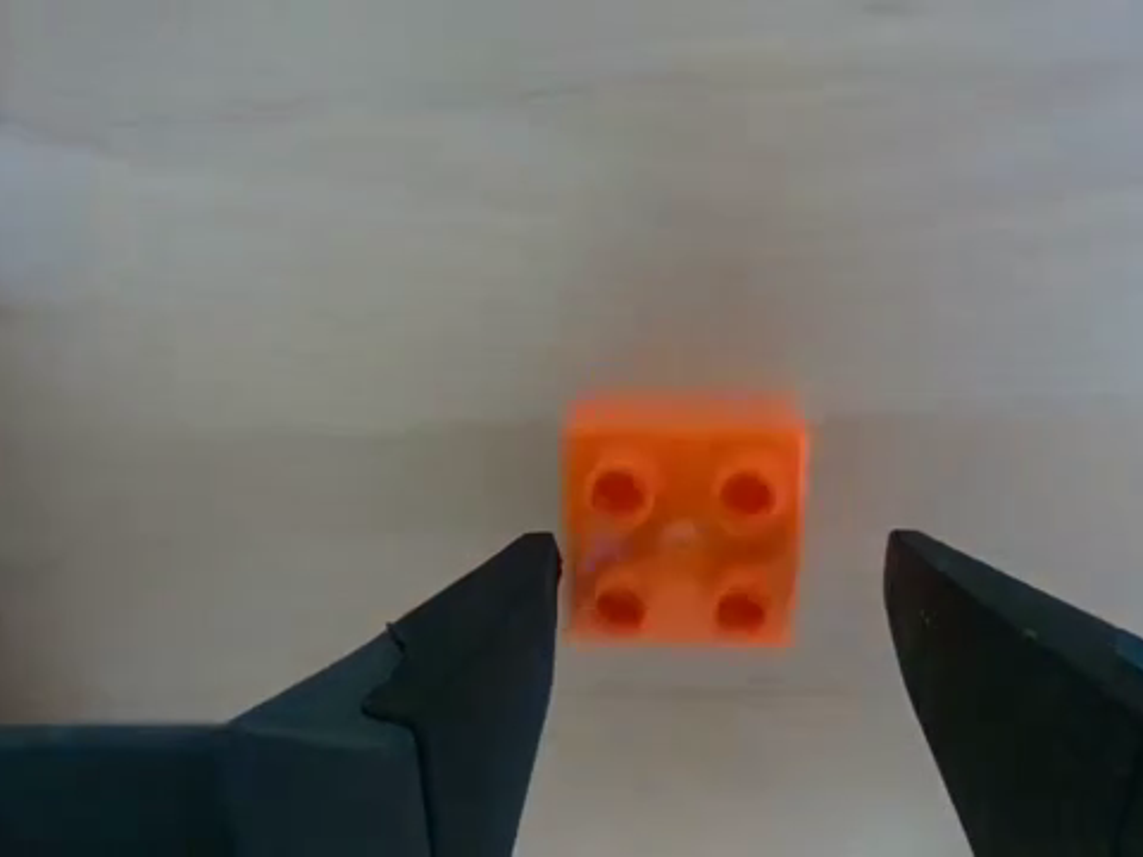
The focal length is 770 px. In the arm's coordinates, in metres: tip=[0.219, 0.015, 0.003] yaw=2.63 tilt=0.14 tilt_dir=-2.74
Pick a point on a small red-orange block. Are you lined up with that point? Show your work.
Small red-orange block: at (684, 463)
Going straight down, the gripper lands at: (711, 571)
Gap right in the image ≈ -0.004 m
Gap up in the image ≈ 0.016 m
Image right, in the arm's axes = (cos(yaw), sin(yaw)) = (cos(2.63), sin(2.63)) = (-0.872, 0.490)
Image up, in the arm's axes = (-sin(yaw), cos(yaw)) = (-0.490, -0.872)
Move = gap right × image right + gap up × image up = -0.004 × (-0.872, 0.490) + 0.016 × (-0.490, -0.872) = (-0.004, -0.016) m
New position = tip + move = (0.219, 0.015) + (-0.004, -0.016) = (0.215, -0.001) m
Length of the move = √((-0.004)² + (-0.016)²) = 0.016 m
Lined up (within 0.02 m)? 0.016 < 0.02, so yes
